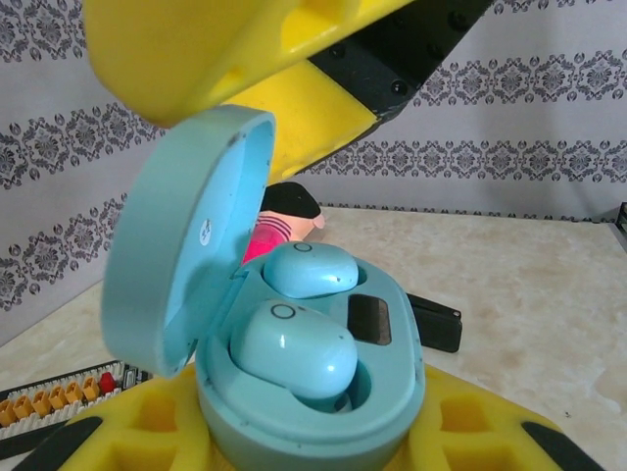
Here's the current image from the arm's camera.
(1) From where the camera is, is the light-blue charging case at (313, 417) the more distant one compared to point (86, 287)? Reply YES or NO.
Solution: NO
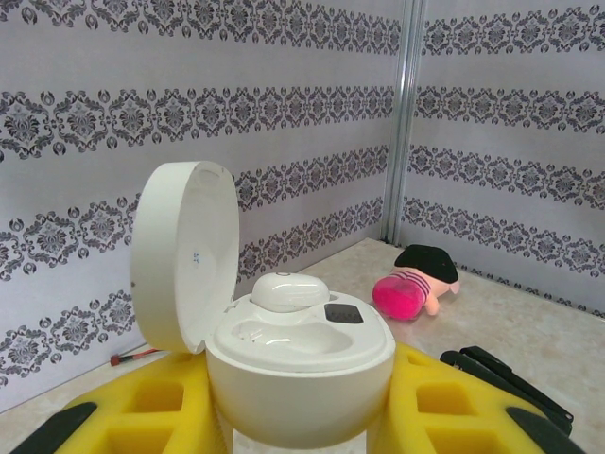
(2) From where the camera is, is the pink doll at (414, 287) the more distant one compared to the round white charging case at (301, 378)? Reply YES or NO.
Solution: YES
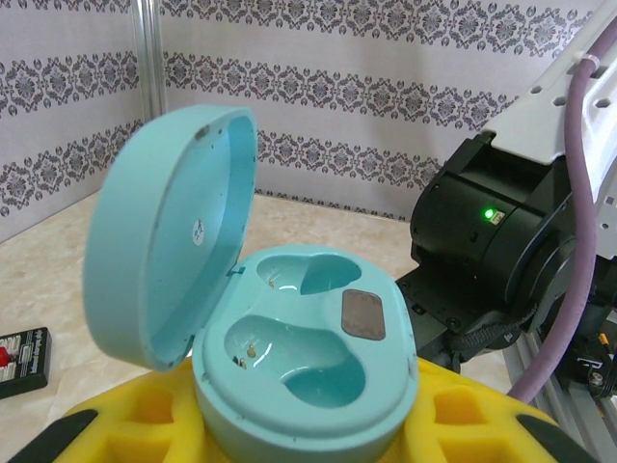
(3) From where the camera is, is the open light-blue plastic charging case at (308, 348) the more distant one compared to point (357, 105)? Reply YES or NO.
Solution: NO
